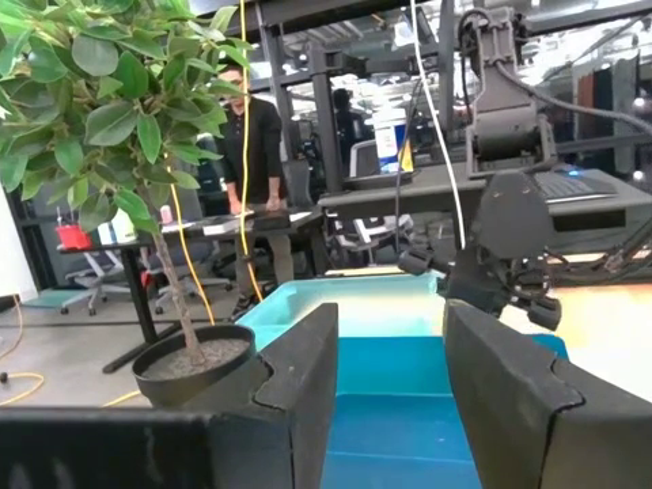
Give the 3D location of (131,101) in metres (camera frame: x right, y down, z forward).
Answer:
(-0.141, -0.104, 0.328)

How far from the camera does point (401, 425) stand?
1.432 ft

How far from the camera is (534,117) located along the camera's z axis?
0.427m

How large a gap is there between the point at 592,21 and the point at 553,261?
10.905ft

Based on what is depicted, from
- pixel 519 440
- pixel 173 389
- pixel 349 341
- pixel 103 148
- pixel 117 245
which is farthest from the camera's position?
pixel 117 245

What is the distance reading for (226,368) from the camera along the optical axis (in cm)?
40.6

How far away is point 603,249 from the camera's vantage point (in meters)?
0.867

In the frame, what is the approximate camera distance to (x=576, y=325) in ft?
1.961

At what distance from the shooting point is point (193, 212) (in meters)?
3.018

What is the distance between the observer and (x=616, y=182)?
3.936 ft

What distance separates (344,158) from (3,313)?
4232 mm

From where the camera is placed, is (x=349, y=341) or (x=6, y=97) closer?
(x=6, y=97)

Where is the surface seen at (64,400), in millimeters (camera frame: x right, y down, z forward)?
(-1437, 859, 2483)

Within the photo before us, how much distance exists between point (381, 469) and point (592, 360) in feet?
1.115

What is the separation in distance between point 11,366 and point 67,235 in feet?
3.715

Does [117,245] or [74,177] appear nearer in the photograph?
[74,177]

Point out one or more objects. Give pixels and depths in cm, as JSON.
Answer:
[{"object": "potted plant", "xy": [117, 162], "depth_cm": 33.6}]

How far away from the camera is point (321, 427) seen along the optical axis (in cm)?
8.3
